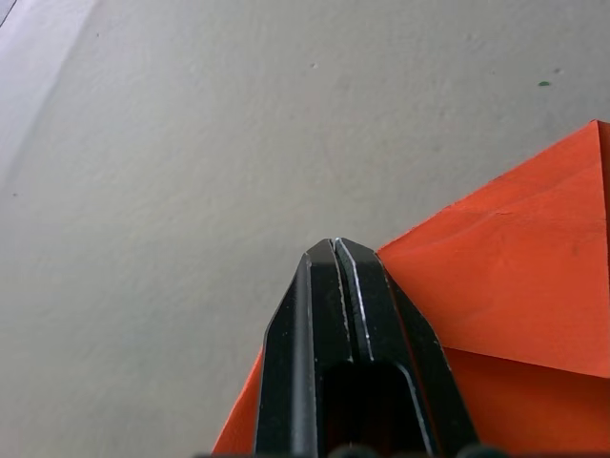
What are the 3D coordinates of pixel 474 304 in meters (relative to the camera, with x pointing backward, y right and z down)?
(-0.082, 0.037, 0.017)

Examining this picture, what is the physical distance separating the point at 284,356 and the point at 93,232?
0.343 feet

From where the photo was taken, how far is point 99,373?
0.110 meters

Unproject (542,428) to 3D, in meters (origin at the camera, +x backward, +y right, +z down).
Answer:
(-0.069, 0.044, 0.038)

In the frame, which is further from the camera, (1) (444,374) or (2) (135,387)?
(2) (135,387)

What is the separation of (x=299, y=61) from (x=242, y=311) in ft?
0.301

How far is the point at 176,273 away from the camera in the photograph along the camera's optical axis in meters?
0.118

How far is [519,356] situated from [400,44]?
0.339ft

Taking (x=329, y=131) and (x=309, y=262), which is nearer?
(x=309, y=262)

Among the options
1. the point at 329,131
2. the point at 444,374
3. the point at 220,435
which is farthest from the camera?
the point at 329,131

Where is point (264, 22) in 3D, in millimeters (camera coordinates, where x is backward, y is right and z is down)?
(-152, -17, -83)

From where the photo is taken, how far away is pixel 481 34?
0.119m

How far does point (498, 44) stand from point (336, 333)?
0.352ft

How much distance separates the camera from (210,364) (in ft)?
0.336

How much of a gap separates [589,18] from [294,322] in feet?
0.408

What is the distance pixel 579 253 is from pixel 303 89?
96mm

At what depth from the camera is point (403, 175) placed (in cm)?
10.7

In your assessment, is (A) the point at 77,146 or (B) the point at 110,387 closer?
(B) the point at 110,387

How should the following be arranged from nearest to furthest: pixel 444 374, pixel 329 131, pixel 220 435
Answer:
1. pixel 444 374
2. pixel 220 435
3. pixel 329 131

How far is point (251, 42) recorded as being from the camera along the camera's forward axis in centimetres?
15.0

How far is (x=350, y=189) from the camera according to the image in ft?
0.365

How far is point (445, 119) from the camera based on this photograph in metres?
0.111

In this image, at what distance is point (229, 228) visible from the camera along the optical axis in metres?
0.119
